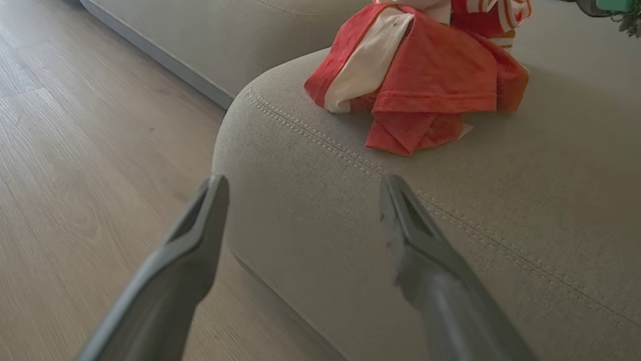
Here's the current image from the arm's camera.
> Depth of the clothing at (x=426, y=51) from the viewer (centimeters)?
Approximately 32.3 cm.
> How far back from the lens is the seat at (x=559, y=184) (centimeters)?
Approximately 34.4 cm.
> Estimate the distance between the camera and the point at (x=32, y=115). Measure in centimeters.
Approximately 89.1 cm.
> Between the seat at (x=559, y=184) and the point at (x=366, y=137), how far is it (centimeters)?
Approximately 17.8 cm.
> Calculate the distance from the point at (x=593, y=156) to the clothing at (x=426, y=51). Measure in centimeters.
Approximately 20.3 cm.
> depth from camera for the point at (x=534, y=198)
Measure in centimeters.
Approximately 33.3 cm.
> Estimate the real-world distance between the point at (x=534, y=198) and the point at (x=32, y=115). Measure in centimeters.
Approximately 106.1 cm.
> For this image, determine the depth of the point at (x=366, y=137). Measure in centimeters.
Approximately 37.2 cm.
